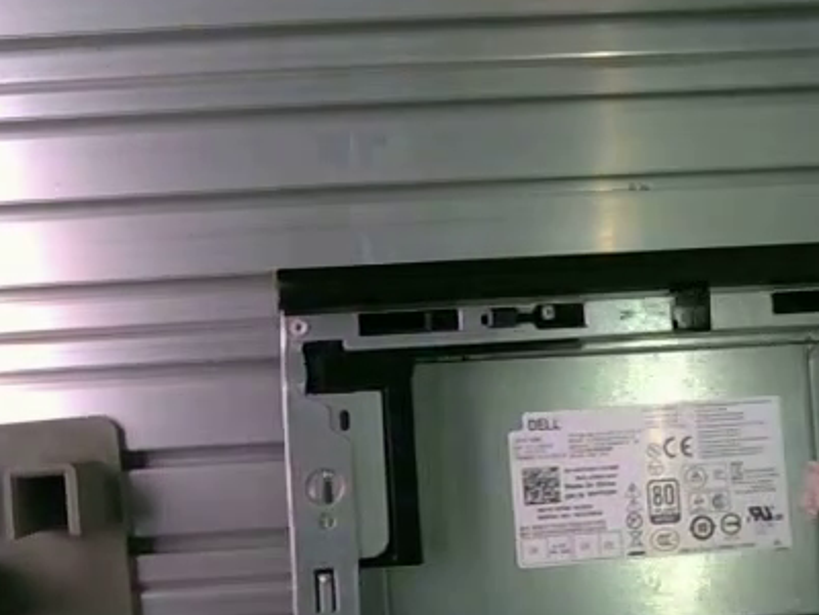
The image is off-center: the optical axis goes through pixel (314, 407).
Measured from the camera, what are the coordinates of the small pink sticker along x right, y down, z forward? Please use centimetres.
(14.0, 1.8, 22.5)
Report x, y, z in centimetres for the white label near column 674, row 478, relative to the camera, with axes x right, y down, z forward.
(10.0, 2.0, 22.4)
